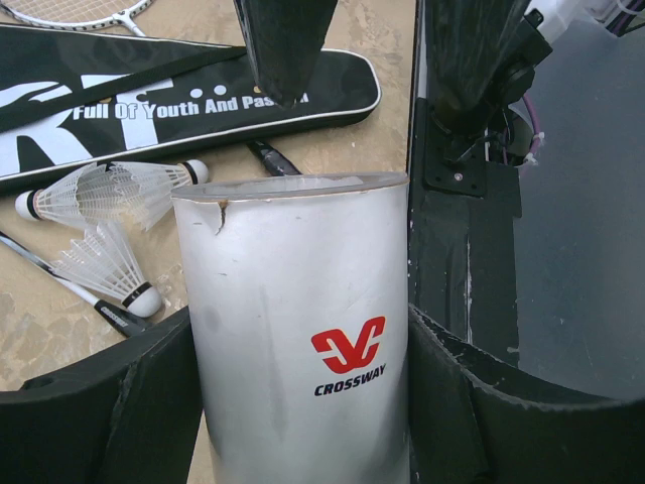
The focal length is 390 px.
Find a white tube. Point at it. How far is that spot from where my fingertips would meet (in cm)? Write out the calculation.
Where the fingertips would meet: pixel (307, 310), depth ≈ 14.8 cm
White tube: pixel (296, 259), depth ≈ 8.5 cm
Ahead = object depth - fingertip depth = 8.5 - 14.8 = -6.3 cm
Right of the fingertips ≈ 0.1 cm
Down from the fingertips ≈ -2.1 cm
Total distance = √(ahead² + right² + down²) = √((-6.3)² + 0.1² + (-2.1)²) = 6.6 cm
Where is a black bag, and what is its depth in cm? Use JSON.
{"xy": [212, 105], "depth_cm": 39.7}
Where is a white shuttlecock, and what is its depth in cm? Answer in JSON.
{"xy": [99, 262], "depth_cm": 29.8}
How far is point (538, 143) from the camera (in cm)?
47.1
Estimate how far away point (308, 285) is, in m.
0.086
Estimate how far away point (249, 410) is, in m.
0.095
